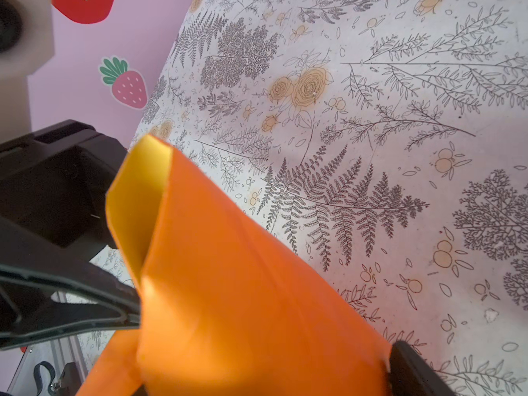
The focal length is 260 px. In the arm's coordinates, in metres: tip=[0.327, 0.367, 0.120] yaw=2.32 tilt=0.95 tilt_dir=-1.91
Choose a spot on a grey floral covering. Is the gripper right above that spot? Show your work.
Grey floral covering: at (435, 128)
Going straight down, the gripper lands at: (382, 337)
Gap right in the image ≈ 0.053 m
Gap up in the image ≈ 0.134 m
Image right, in the arm's axes = (cos(yaw), sin(yaw)) = (cos(2.32), sin(2.32)) = (-0.681, 0.732)
Image up, in the arm's axes = (-sin(yaw), cos(yaw)) = (-0.732, -0.681)
Move = gap right × image right + gap up × image up = 0.053 × (-0.681, 0.732) + 0.134 × (-0.732, -0.681) = (-0.134, -0.052) m
Goal = tip + move = (0.327, 0.367) + (-0.134, -0.052) = (0.193, 0.315) m
Length of the move = √((-0.134)² + (-0.052)²) = 0.144 m
Lined up (within 0.02 m)? 0.144 ≥ 0.02, so no
